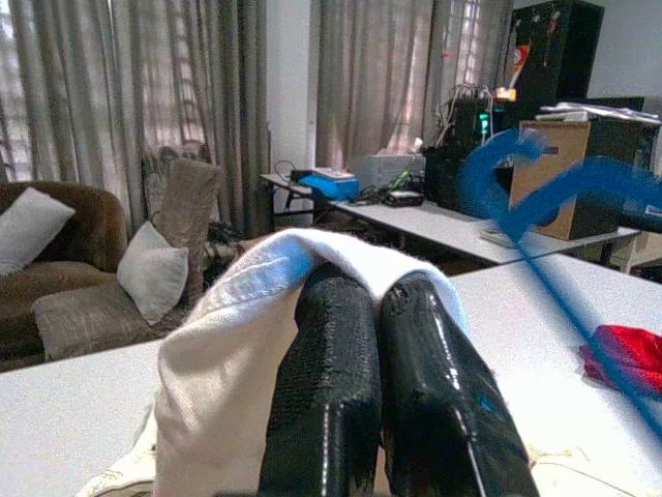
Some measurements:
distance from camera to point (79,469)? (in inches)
Roughly 15.6 inches from the viewpoint.

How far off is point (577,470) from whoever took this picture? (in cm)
Its depth is about 37.1 centimetres.

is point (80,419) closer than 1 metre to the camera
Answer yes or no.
Yes

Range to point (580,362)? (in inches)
24.2 inches or so.

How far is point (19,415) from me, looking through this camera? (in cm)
Its depth is about 46.9 centimetres.

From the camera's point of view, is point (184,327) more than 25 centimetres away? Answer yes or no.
No

